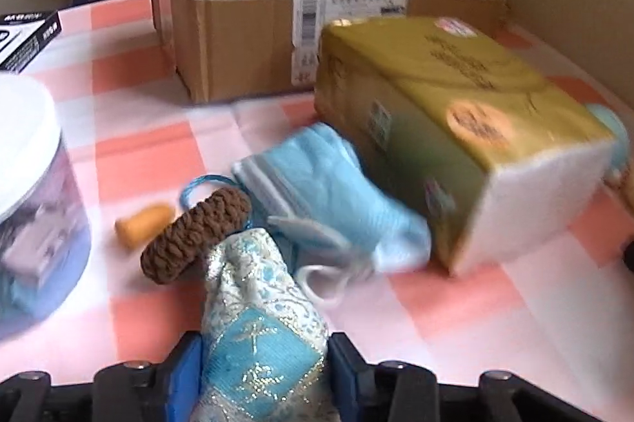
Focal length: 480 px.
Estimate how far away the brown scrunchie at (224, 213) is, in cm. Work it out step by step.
True size ≈ 4.9 cm
Edge pixels: (144, 273), (247, 194)
Size in the image = √((247 - 144)² + (273 - 194)²) = 130 px
Distance from the camera = focal length · true size / size in the image = 480 · 4.9 / 130 = 18.1 cm
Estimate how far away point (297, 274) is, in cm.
18.0
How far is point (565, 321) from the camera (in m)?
0.17
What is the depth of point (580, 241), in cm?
20.7
